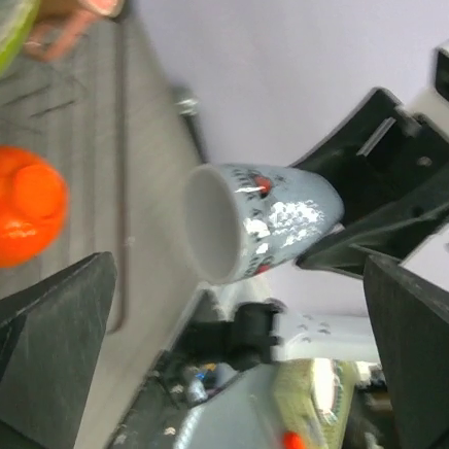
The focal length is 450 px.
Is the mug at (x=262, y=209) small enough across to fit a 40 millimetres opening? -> No
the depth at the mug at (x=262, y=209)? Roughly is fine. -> Looks like 236 millimetres.
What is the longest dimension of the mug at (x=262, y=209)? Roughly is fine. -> around 94 millimetres
